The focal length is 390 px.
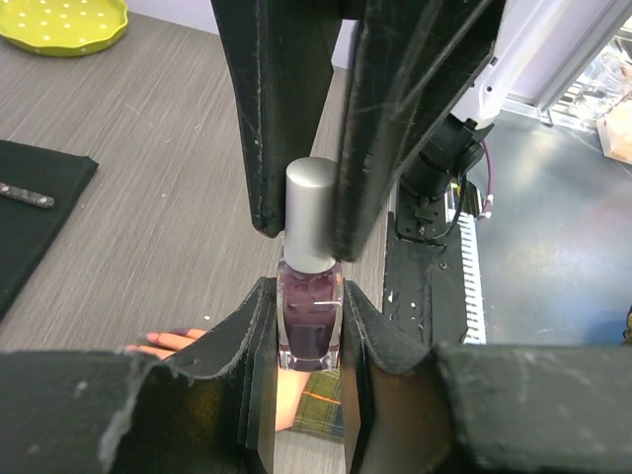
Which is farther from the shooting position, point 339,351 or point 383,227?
point 383,227

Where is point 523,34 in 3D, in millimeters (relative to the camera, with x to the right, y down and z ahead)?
(198, -196, 367)

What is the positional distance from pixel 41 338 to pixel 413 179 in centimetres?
46.6

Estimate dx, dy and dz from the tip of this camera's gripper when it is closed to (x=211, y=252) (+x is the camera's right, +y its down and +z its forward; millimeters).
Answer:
(-119, -3, 303)

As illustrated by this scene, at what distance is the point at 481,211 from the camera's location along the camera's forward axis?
56.5 centimetres

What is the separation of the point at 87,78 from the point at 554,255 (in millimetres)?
728

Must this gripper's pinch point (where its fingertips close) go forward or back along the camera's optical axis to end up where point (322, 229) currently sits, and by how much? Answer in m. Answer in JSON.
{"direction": "back", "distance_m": 0.044}

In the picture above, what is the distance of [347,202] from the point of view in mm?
93

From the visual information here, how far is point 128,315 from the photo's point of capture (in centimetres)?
39.5

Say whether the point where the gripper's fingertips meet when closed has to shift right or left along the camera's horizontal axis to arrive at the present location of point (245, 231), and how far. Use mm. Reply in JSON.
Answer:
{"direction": "left", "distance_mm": 84}

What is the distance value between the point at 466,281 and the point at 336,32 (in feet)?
1.436

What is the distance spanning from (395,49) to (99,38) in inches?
27.42

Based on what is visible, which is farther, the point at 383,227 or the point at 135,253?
the point at 383,227

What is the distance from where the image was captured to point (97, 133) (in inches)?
20.26

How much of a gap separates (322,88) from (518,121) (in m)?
0.725

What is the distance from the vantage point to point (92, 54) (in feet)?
1.958

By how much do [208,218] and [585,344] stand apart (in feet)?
1.616

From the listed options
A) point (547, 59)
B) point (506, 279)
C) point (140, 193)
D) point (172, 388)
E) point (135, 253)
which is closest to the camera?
point (172, 388)

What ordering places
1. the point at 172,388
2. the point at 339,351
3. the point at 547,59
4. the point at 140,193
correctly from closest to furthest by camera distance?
the point at 172,388, the point at 339,351, the point at 140,193, the point at 547,59

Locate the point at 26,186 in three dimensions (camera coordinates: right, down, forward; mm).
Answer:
(-333, -61, 439)

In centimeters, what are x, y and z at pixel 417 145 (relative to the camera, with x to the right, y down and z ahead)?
(2.8, -2.6, 10.9)

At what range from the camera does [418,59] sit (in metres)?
0.081

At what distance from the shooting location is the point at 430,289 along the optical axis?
0.479 m

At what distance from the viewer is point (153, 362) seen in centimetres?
3.3

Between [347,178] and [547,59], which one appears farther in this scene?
[547,59]

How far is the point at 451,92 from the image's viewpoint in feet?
0.359

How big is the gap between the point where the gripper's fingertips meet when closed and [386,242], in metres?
0.374
